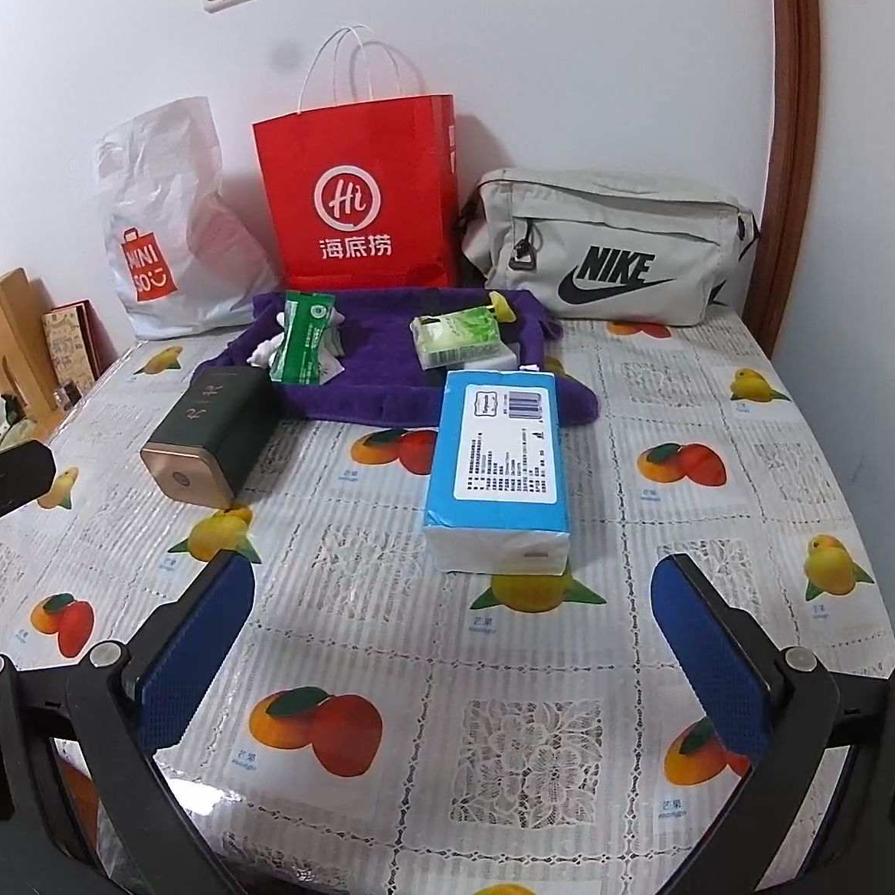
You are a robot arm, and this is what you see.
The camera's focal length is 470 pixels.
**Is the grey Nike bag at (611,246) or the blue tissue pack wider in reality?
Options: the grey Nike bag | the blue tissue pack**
the grey Nike bag

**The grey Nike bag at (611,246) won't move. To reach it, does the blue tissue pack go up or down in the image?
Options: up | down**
up

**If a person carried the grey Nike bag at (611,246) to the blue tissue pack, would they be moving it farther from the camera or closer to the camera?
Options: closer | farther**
closer

